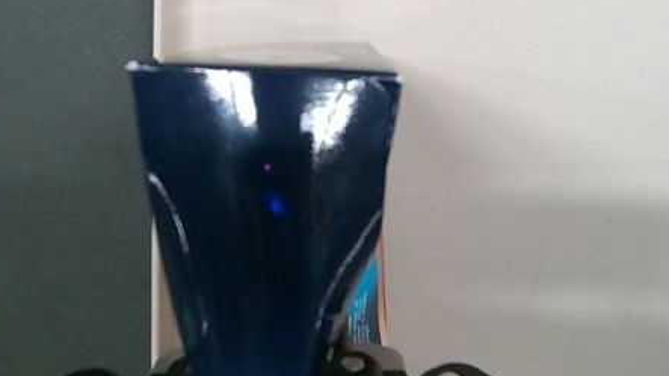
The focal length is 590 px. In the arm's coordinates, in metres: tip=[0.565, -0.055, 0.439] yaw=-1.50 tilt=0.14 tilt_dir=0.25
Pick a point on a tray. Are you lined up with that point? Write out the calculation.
Tray: pixel (595, 231)
Where the gripper would land: (282, 310)
Error right in the image ≈ 0.103 m
Error up in the image ≈ 0.013 m
Image right, in the arm's axes = (cos(yaw), sin(yaw)) = (cos(-1.50), sin(-1.50)) = (0.071, -0.997)
Image up, in the arm's axes = (-sin(yaw), cos(yaw)) = (0.997, 0.071)
Move = error right × image right + error up × image up = 0.103 × (0.071, -0.997) + 0.013 × (0.997, 0.071) = (0.020, -0.102) m
New position = tip + move = (0.565, -0.055) + (0.020, -0.102) = (0.585, -0.157) m
Length of the move = √(0.020² + (-0.102)²) = 0.104 m
Lined up (within 0.02 m)? 0.104 ≥ 0.02, so no
